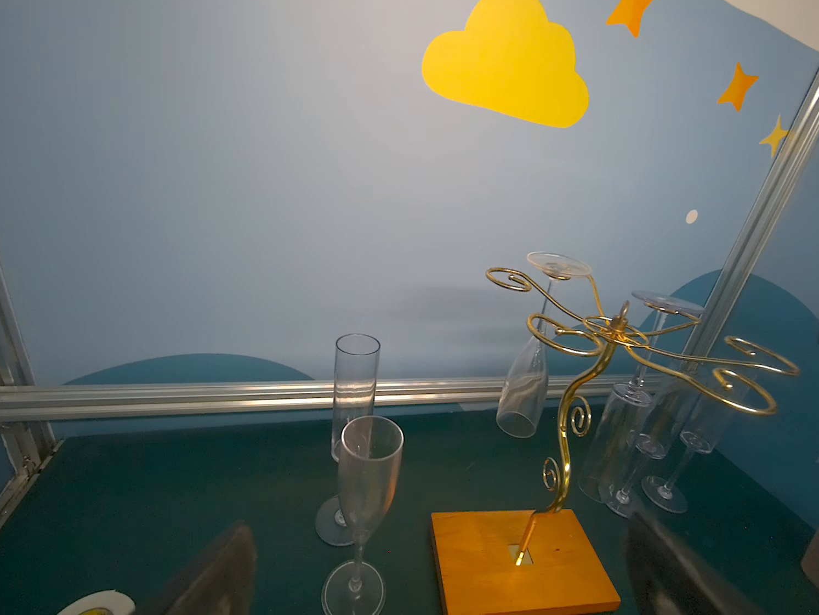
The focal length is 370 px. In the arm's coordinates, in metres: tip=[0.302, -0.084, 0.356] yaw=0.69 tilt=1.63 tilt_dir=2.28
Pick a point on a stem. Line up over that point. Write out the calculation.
Stem: pixel (357, 586)
Where the gripper would land: below the picture
Offset right in the picture ≈ -0.022 m
Offset up in the picture ≈ 0.187 m
Picture right, in the arm's axes = (cos(yaw), sin(yaw)) = (cos(0.69), sin(0.69)) = (0.771, 0.637)
Picture up, in the arm's axes = (-sin(yaw), cos(yaw)) = (-0.637, 0.771)
Move = offset right × picture right + offset up × picture up = -0.022 × (0.771, 0.637) + 0.187 × (-0.637, 0.771) = (-0.136, 0.130) m
Target = tip + move = (0.302, -0.084) + (-0.136, 0.130) = (0.166, 0.046) m
Length of the move = √((-0.136)² + 0.130²) = 0.188 m
Lined up before moving (within 0.02 m)? 0.188 ≥ 0.02, so no
